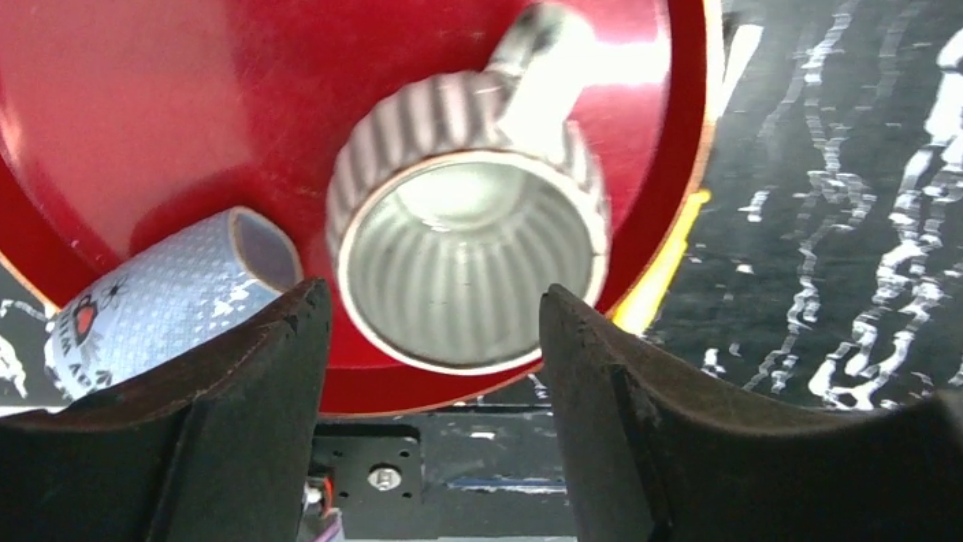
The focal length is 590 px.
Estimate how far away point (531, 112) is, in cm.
17.8
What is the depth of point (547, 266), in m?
0.211
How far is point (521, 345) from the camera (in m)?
0.210
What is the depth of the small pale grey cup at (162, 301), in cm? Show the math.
Real span ≈ 10.7 cm
Endpoints: (47, 362), (287, 237)
Apparent span = √((287 − 47)² + (362 − 237)²) = 271 px
Distance = focal length × real span ÷ apparent span = 590 × 10.7 ÷ 271 = 23.3 cm
